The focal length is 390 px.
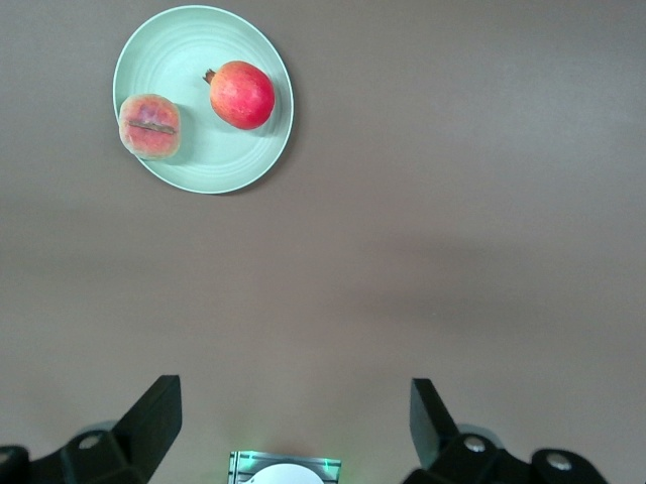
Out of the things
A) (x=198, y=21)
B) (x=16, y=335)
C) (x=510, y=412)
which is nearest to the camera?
(x=198, y=21)

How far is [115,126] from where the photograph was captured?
0.522 metres

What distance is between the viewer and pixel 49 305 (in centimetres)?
59.0

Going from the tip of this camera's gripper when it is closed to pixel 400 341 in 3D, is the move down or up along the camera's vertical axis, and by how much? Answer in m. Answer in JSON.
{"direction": "down", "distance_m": 0.097}

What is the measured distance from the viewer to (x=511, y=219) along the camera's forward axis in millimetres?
575

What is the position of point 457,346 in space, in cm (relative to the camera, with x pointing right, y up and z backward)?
(21.4, -16.7, -63.2)

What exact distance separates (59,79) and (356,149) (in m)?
0.401

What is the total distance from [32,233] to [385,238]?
51.1 cm

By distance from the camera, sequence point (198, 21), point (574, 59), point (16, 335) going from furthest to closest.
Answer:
1. point (16, 335)
2. point (574, 59)
3. point (198, 21)

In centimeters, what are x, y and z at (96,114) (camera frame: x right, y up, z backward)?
(-30.6, 17.3, -51.7)

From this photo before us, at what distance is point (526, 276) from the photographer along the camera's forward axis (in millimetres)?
601

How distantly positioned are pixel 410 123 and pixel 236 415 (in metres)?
0.541

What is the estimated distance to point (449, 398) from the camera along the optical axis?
2.163ft

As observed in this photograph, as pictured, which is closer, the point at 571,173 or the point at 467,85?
the point at 467,85

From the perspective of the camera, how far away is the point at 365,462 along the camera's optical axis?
0.692 meters

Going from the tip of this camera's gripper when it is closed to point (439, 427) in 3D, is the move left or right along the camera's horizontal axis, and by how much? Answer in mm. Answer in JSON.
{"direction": "right", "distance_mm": 44}

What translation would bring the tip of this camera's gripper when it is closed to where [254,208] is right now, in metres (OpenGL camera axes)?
(-0.090, 0.110, -0.394)

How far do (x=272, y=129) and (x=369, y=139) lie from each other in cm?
13.4

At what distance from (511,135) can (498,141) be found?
0.020m

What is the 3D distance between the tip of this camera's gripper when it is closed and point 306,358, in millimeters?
482

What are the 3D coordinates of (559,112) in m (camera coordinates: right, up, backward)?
(0.323, 0.181, -0.534)

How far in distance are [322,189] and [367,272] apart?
0.144 m

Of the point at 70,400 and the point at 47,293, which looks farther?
the point at 70,400

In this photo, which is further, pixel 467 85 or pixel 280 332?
pixel 280 332

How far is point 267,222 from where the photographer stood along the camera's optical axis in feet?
1.852

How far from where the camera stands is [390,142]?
21.21 inches

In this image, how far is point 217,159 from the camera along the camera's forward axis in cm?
53.4
